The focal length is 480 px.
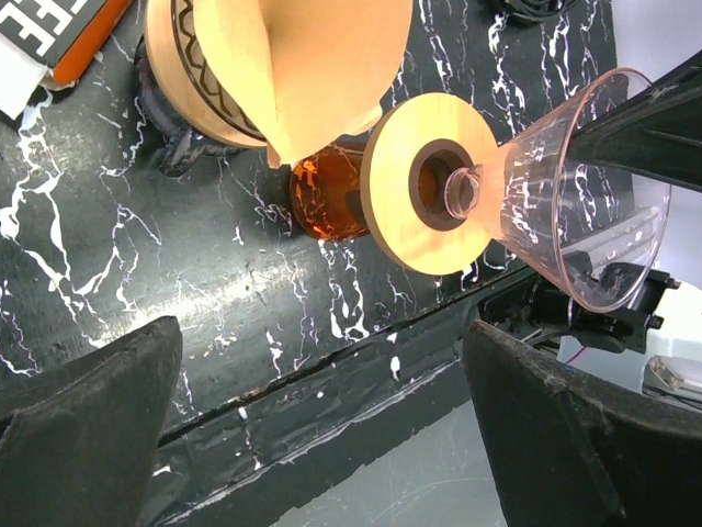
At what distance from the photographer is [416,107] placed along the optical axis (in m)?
0.303

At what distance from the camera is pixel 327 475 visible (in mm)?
456

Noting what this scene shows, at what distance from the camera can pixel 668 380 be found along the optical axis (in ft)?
2.367

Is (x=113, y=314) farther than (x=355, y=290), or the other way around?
(x=355, y=290)

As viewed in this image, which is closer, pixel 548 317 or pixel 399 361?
pixel 399 361

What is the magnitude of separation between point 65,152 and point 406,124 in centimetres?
23.3

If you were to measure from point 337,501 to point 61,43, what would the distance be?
0.442m

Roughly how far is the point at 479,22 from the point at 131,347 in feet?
1.765

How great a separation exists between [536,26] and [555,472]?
612mm

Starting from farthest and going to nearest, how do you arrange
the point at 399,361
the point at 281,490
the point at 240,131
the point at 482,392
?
the point at 399,361, the point at 281,490, the point at 240,131, the point at 482,392

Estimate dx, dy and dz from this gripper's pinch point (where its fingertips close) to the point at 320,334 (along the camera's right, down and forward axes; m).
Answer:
(-0.019, 0.047, 0.292)

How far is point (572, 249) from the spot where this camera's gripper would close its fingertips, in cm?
16.8

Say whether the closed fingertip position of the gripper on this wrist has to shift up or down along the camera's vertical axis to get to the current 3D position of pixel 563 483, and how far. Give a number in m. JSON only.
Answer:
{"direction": "down", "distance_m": 0.021}

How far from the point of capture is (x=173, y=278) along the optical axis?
0.364 m

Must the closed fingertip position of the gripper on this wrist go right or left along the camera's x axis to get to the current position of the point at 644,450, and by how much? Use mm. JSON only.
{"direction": "right", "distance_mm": 50}

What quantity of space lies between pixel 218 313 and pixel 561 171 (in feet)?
0.927

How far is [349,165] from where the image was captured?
38.3 cm

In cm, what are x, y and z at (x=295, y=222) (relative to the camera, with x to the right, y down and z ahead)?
(-4.9, -3.6, 41.8)

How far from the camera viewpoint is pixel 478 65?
52.8cm

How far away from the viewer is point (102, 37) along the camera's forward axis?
0.972ft

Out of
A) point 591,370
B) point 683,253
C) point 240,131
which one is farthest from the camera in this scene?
point 683,253

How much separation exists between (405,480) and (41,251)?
0.415 m

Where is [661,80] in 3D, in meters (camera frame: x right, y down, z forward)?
(0.156, -0.092, 0.245)

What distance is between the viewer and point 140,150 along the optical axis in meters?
0.344

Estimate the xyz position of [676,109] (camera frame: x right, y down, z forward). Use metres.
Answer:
(0.156, -0.074, 0.234)

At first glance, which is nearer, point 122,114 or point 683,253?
point 122,114

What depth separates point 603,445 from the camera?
0.248ft
